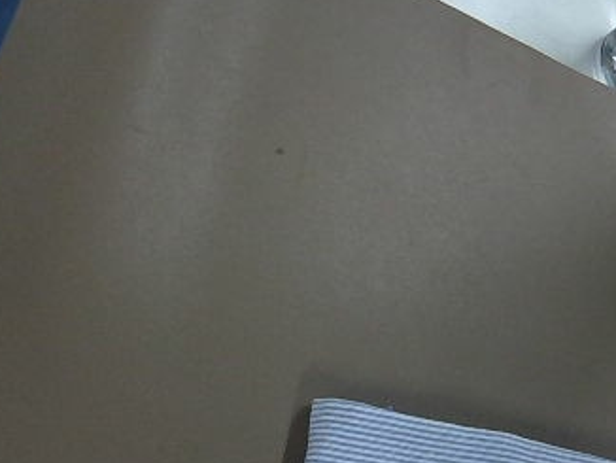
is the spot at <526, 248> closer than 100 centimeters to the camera yes
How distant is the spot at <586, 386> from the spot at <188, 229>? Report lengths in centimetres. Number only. 20.0
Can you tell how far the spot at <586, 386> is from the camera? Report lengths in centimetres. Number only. 40.5
